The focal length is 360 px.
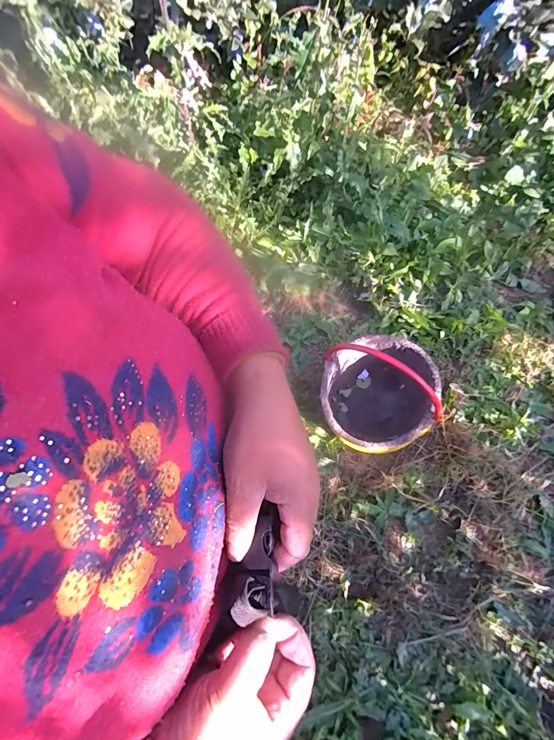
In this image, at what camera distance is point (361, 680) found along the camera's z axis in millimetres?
996

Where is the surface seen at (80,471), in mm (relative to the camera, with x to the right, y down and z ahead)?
(-89, 46, 164)

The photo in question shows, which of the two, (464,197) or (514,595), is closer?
(514,595)

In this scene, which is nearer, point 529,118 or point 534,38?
point 534,38

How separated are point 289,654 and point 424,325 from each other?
4.610 feet

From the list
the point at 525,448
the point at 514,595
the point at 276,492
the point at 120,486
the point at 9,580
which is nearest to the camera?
the point at 9,580

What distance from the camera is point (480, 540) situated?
113.7 cm

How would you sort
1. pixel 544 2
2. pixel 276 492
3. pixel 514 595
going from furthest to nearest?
pixel 544 2, pixel 514 595, pixel 276 492

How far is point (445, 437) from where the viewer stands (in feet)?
4.201

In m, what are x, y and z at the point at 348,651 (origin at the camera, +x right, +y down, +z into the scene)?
(0.204, 0.804, 1.045)

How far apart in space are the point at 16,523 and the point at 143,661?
0.105 meters

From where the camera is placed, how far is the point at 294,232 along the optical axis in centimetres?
157.2

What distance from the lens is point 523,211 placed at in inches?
62.88

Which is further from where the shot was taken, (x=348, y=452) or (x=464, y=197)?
(x=464, y=197)

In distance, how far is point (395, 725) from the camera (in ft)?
3.182

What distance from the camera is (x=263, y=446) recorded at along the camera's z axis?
9.96 inches

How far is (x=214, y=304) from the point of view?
0.960 ft

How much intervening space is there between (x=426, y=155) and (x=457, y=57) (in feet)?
1.559

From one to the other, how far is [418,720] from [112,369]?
1270 mm

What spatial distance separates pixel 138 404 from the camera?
0.204 meters

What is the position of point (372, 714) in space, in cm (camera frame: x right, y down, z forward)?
(25.6, 92.1, 97.8)

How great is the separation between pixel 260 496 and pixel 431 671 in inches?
45.63

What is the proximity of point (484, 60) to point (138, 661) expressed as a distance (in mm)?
2612
